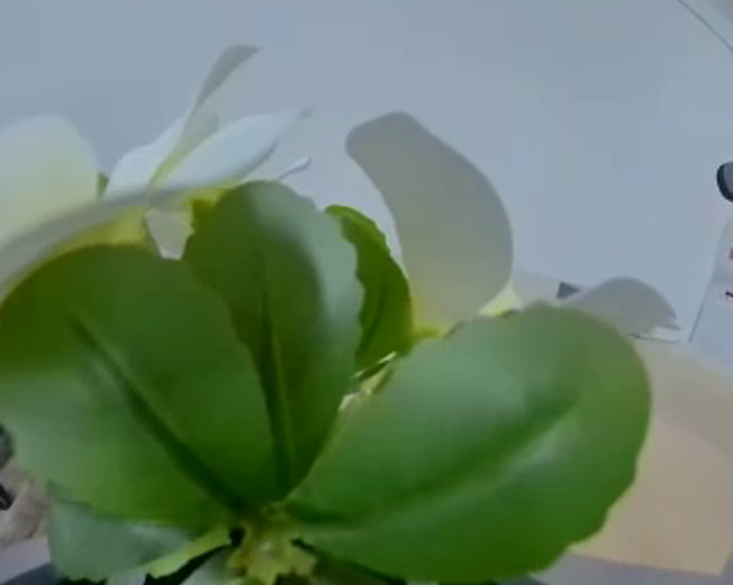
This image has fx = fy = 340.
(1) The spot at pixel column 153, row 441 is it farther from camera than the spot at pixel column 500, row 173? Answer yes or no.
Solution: no
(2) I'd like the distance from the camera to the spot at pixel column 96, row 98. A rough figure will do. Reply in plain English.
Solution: From the viewpoint of this photo, the spot at pixel column 96, row 98 is 736 mm away.
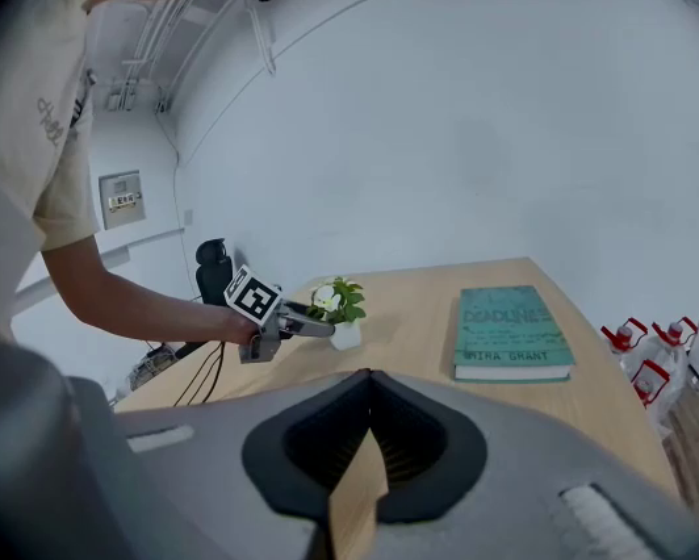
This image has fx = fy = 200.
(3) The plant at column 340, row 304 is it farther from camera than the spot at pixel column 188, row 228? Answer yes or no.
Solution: no
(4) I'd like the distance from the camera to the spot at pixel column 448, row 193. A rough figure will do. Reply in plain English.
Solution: From the viewpoint of this photo, the spot at pixel column 448, row 193 is 652 mm away.
